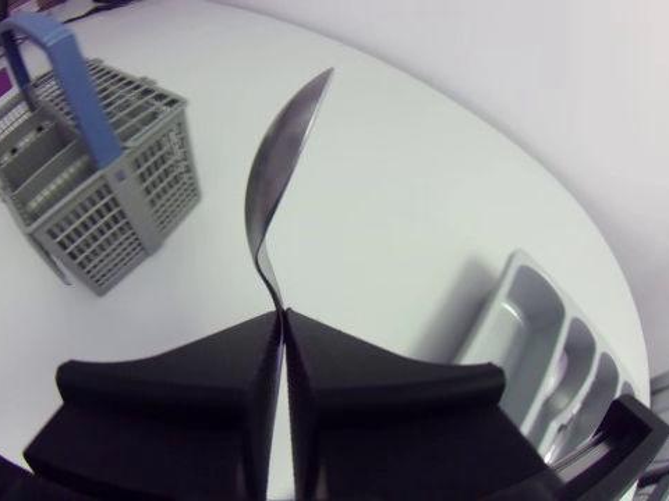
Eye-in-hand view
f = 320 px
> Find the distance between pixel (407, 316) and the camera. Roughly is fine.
28 centimeters.
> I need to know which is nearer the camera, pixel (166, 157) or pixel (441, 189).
Pixel (166, 157).
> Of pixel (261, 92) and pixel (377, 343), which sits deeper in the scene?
Pixel (261, 92).
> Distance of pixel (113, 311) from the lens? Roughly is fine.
22 centimeters.
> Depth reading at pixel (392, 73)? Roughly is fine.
50 centimeters.
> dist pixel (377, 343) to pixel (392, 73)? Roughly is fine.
47 centimeters.
